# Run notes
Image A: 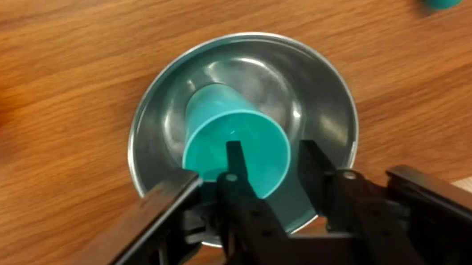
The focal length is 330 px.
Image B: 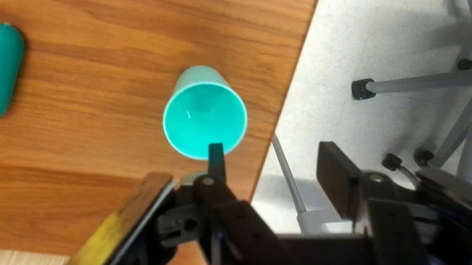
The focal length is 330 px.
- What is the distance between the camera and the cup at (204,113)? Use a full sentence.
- The z-distance from the camera to the cup at (204,113) is 259 mm.
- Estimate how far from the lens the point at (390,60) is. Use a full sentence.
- The point at (390,60) appears at a camera distance of 1121 mm.
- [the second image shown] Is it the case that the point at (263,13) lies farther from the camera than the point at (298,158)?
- No.
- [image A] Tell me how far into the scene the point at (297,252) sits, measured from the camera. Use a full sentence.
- The z-distance from the camera to the point at (297,252) is 86 mm.
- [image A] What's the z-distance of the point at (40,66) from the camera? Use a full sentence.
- The distance from the camera to the point at (40,66) comes out to 185 mm.
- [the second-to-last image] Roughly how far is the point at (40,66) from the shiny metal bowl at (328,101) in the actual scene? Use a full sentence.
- The direct distance between the point at (40,66) and the shiny metal bowl at (328,101) works out to 167 mm.
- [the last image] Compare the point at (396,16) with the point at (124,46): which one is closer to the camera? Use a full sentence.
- Of the two, the point at (396,16) and the point at (124,46), the one nearest the camera is the point at (124,46).
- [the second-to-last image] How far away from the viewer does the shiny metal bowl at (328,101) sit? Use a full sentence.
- From where the picture was taken, the shiny metal bowl at (328,101) is about 187 mm away.
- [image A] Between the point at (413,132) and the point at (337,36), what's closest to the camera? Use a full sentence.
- Comparing the point at (413,132) and the point at (337,36), the smaller distance from the camera belongs to the point at (337,36).
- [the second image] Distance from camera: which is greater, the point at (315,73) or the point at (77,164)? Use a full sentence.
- Between the point at (315,73) and the point at (77,164), the greater distance from the camera belongs to the point at (315,73).
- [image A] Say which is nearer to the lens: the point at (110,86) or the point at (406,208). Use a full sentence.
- Between the point at (110,86) and the point at (406,208), the one that comes first in depth is the point at (406,208).
